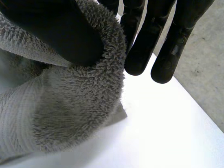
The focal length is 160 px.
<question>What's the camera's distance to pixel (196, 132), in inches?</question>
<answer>The camera is 19 in from pixel (196, 132).</answer>
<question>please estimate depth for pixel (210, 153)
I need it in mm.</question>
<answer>The camera is 449 mm from pixel (210, 153).</answer>
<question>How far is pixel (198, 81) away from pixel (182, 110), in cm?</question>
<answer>16 cm</answer>
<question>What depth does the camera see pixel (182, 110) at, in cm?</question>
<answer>That's 51 cm.</answer>
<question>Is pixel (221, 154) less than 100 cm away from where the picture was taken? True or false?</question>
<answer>true</answer>
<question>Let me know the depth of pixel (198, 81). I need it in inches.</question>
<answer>Pixel (198, 81) sits about 23 in away.</answer>
